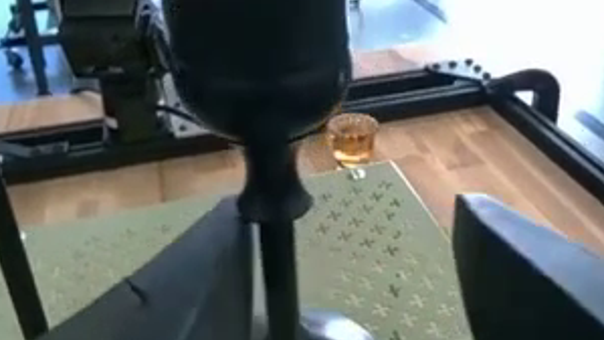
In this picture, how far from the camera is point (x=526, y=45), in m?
3.05 meters

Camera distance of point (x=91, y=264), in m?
0.30 meters

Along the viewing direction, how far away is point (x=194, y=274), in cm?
8 centimeters

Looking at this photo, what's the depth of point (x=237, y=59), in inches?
3 inches

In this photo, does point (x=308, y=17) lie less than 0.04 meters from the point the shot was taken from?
No

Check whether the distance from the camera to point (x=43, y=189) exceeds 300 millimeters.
Yes

